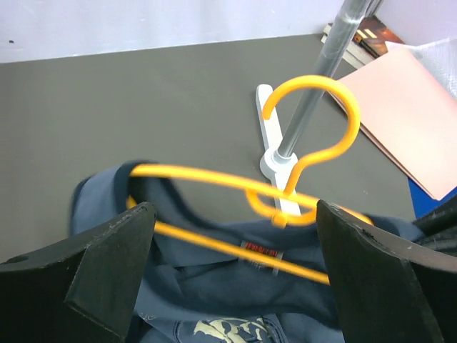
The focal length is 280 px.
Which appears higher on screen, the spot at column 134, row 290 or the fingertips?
the fingertips
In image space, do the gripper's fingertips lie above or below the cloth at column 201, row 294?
above
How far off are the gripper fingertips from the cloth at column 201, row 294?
17.1 centimetres
